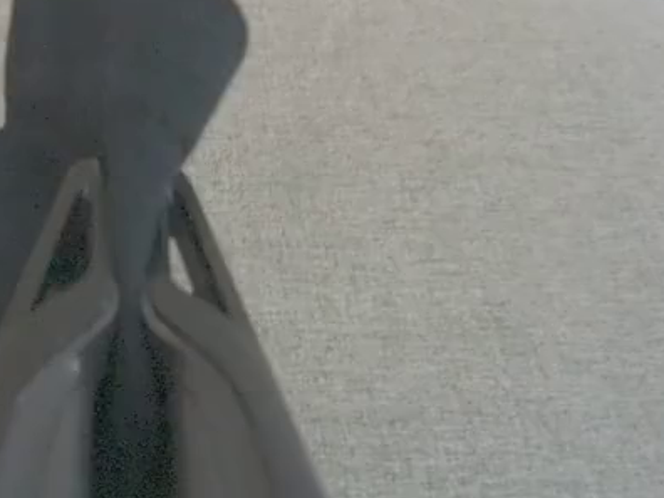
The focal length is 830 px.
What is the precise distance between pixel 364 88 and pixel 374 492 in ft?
0.439

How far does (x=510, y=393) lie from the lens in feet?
0.824

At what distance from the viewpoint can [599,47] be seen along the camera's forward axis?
0.344 metres

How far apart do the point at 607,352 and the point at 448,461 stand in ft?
0.219

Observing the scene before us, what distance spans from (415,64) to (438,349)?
0.110 metres

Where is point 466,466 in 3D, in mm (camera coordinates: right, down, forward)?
(31, 53, 235)

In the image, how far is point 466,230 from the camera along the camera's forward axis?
27.5cm

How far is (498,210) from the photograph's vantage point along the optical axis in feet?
0.935

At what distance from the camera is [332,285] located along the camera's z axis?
0.809 feet

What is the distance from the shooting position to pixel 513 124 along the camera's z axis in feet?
1.012

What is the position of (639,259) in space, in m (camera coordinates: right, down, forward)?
(0.093, 0.001, 0.298)

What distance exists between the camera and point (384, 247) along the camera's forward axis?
260 mm

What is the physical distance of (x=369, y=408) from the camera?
0.232 m

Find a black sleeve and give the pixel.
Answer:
[121,42]
